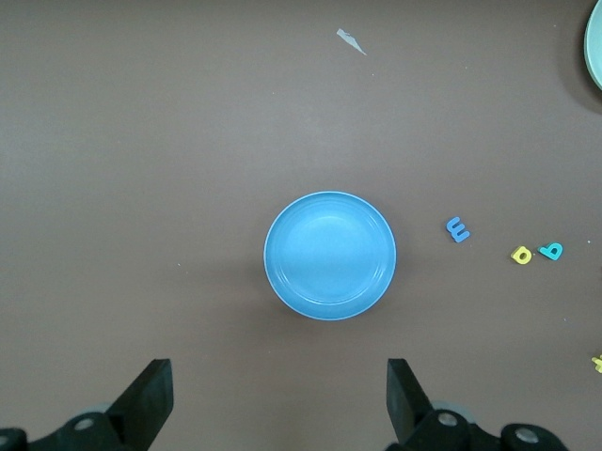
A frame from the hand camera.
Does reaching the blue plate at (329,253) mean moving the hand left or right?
Right.

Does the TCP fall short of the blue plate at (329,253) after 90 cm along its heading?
Nope.

